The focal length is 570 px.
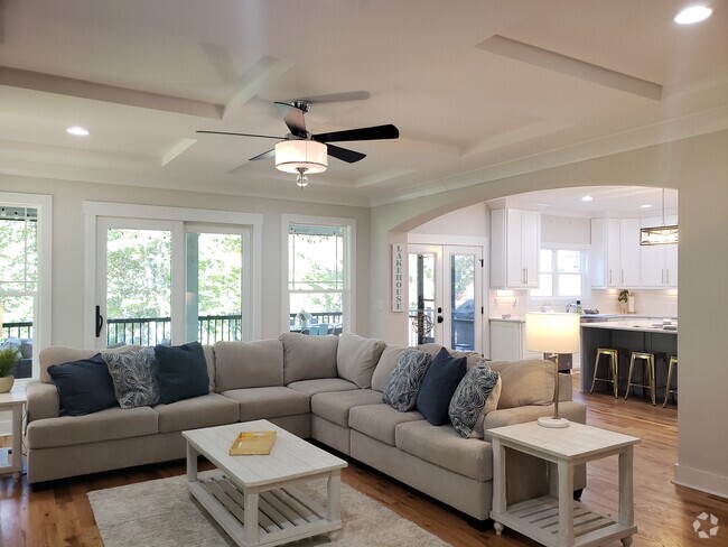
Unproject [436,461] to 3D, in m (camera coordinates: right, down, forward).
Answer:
(0.44, 1.15, 3.49)

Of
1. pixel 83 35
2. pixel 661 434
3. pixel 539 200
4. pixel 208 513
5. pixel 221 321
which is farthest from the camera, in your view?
pixel 539 200

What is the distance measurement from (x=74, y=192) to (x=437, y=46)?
4.44 meters

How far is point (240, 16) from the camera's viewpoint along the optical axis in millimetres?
2381

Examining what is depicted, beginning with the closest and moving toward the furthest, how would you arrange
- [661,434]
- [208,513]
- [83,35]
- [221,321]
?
[83,35]
[208,513]
[661,434]
[221,321]

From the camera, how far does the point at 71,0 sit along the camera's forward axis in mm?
2355

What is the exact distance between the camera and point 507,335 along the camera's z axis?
28.5 feet

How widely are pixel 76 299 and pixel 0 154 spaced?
1510 millimetres

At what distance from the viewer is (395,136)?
10.8ft

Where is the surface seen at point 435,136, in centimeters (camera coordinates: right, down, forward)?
(60, -116, 482)

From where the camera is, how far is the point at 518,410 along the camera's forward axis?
3.61 metres

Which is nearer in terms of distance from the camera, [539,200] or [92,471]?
[92,471]

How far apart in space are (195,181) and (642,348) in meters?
5.87

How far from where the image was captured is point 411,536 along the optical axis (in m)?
3.16

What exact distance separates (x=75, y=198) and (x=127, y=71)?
2.85 meters

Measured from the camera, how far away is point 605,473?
13.8ft

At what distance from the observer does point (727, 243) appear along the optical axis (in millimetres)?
3770

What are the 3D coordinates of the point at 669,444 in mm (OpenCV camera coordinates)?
(2693, 1507, 5020)

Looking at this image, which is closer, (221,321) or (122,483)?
(122,483)

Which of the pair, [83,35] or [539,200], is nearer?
[83,35]

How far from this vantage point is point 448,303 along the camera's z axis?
8547 mm

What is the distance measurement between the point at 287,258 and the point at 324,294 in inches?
28.3

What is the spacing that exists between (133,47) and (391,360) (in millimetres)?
3073
